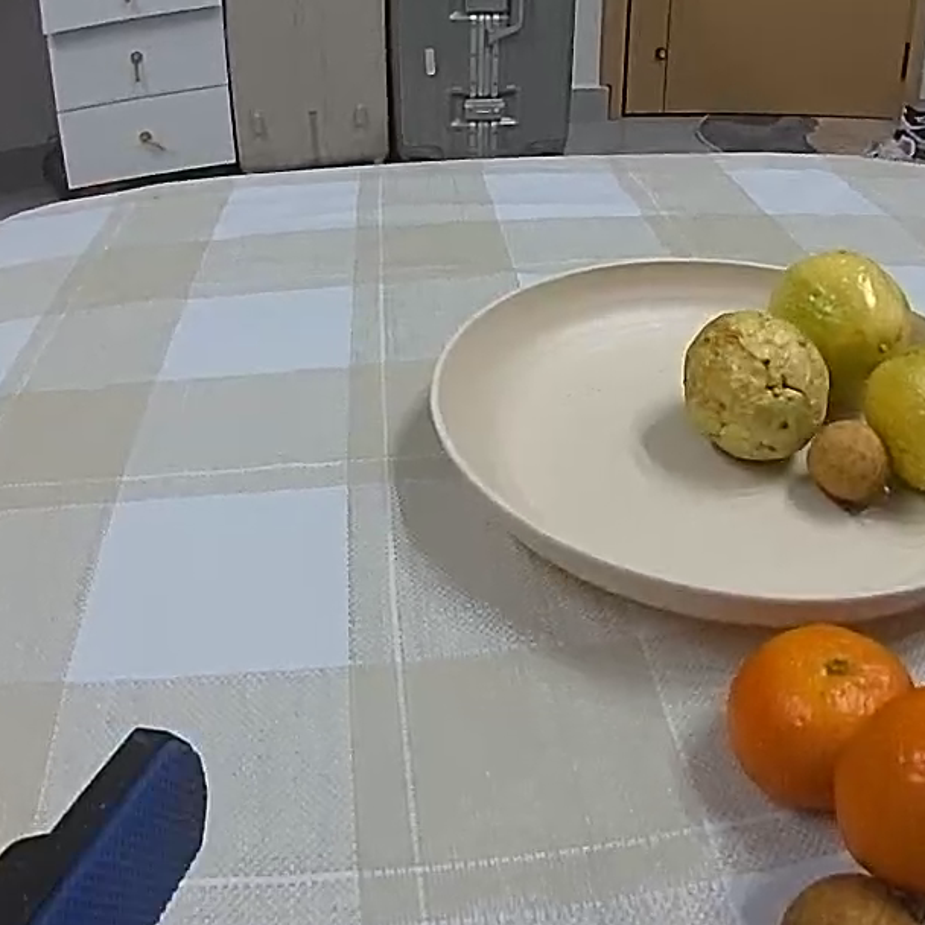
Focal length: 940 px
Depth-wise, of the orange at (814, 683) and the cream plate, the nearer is the orange.
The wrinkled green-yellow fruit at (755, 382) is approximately 46 mm in width.
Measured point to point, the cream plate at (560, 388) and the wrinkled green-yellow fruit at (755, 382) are 82 mm apart.
